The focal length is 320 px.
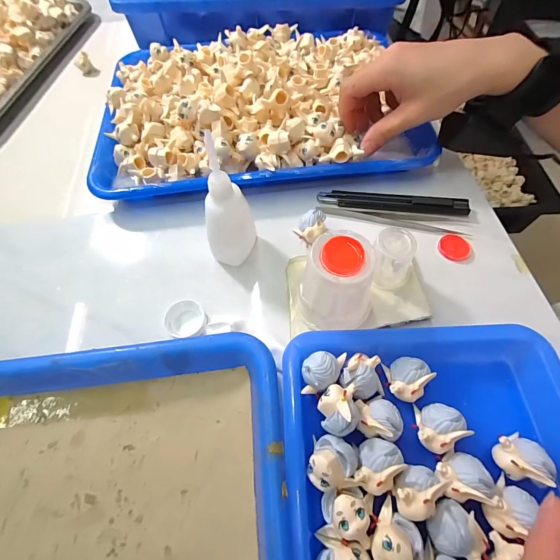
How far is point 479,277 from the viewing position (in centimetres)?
26.1

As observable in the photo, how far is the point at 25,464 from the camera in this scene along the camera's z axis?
201mm

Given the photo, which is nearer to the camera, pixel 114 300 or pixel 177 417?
pixel 177 417

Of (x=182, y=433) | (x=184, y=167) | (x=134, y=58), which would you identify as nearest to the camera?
(x=182, y=433)

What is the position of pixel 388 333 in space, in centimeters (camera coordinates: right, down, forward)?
(7.3, 3.6, 21.3)

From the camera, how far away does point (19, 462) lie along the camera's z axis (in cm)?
20.2

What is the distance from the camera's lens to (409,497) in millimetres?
165

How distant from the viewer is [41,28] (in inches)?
17.04

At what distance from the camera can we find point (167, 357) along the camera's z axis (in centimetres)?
21.3

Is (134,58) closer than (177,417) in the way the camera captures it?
No

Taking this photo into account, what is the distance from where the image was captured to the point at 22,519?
187 mm

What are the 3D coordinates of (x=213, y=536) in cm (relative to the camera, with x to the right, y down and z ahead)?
(-3.8, 14.6, 18.1)

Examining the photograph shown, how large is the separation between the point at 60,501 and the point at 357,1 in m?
0.56

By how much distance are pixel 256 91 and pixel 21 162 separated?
10.99 inches

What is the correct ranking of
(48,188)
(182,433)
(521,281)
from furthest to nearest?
1. (48,188)
2. (521,281)
3. (182,433)

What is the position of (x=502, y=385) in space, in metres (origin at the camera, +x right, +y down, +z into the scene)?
(0.151, 0.072, 0.214)

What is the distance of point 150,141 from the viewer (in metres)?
0.31

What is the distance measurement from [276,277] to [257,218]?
6.6 cm

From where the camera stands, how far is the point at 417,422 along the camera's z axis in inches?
7.88

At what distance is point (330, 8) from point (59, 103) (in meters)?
0.36

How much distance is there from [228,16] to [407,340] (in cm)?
45.6

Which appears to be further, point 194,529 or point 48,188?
point 48,188

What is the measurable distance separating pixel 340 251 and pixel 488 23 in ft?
7.26
